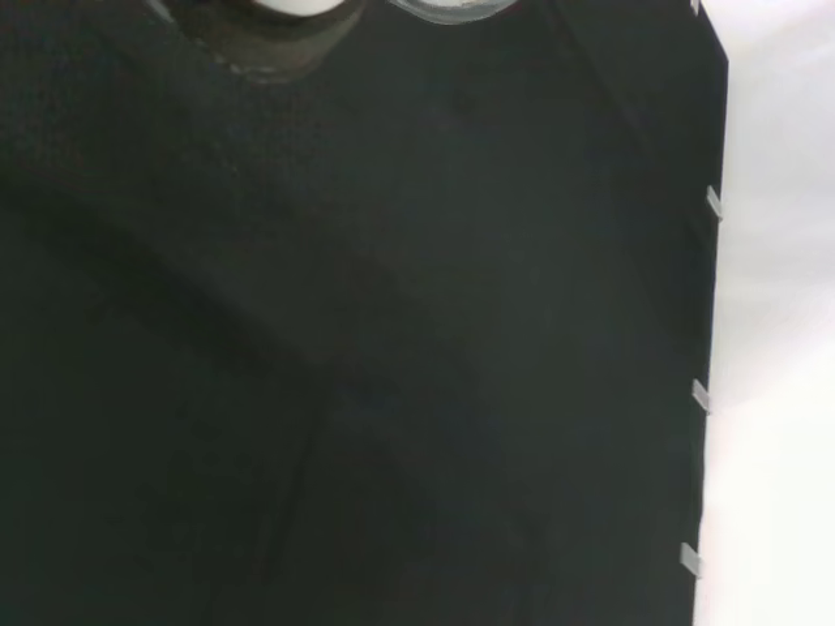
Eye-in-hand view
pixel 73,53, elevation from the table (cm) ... 0.0
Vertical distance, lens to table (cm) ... 29.3
